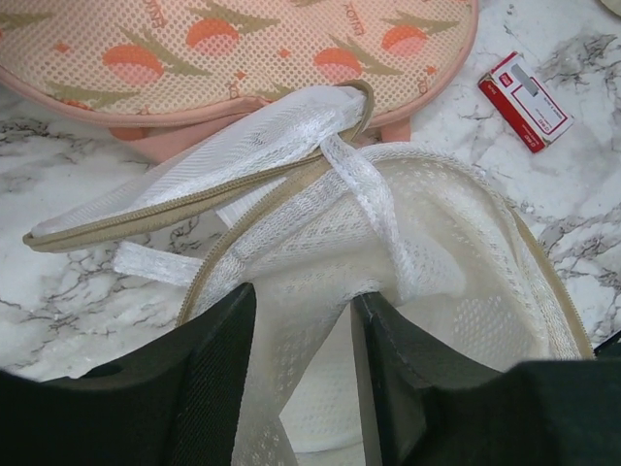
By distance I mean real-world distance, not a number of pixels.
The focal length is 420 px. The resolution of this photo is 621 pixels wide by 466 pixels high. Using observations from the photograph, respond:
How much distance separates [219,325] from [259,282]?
0.040 metres

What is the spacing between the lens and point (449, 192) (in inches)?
5.59

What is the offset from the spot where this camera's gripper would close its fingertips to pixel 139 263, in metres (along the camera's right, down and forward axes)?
(-0.091, -0.004, 0.084)

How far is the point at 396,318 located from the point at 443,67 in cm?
21.4

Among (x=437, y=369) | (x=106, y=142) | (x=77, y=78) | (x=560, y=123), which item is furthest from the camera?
(x=560, y=123)

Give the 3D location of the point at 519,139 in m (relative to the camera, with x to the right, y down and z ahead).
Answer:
(0.162, -0.073, 0.321)

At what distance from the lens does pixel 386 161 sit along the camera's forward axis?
0.136 meters

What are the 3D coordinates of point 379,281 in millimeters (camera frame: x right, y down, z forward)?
(23, 16, 140)

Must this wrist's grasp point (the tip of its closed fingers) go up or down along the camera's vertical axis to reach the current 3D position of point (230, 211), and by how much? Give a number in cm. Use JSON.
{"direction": "up", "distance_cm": 2.8}

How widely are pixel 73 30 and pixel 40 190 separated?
0.093 meters

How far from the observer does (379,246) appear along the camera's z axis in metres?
0.134

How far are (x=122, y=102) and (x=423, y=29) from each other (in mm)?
187

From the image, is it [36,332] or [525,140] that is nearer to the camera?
[36,332]

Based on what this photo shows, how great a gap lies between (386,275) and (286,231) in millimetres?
36

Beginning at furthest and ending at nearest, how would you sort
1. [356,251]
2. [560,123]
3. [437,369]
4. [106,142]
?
1. [560,123]
2. [106,142]
3. [356,251]
4. [437,369]

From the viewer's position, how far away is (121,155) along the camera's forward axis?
0.264m

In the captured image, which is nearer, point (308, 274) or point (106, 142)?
point (308, 274)

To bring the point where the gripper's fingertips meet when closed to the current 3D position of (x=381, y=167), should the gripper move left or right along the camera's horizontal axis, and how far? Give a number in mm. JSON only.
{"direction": "right", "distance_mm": 26}

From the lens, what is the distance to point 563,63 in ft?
1.129

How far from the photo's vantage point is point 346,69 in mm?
258

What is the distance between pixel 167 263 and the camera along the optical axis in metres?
0.236

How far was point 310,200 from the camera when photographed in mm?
131

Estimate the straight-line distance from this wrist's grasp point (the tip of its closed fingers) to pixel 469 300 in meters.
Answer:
0.060

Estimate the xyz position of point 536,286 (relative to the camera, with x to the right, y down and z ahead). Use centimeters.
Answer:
(7.9, 1.9, 14.3)

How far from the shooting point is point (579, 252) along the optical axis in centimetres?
31.0

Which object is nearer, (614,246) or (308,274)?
(308,274)

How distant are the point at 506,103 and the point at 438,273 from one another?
0.227 m
